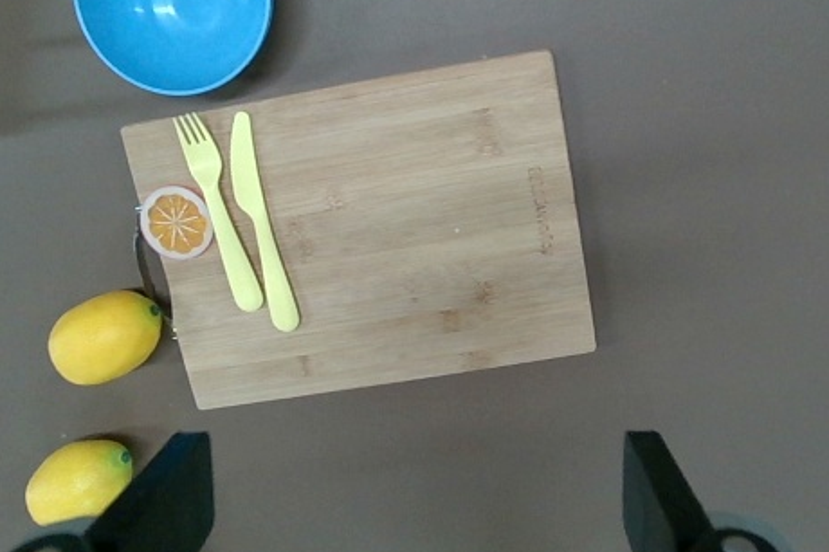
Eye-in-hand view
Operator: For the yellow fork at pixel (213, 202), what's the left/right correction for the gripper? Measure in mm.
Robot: left by 180 mm
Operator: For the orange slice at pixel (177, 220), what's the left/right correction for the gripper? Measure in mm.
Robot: left by 210 mm
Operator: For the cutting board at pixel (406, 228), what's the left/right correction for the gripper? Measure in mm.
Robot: left by 34 mm
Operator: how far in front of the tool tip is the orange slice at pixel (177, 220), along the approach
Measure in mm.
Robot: 371 mm
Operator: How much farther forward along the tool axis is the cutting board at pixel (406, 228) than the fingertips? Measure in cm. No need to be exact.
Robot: 37 cm
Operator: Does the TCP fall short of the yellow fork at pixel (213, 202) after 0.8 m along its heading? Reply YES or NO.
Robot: NO
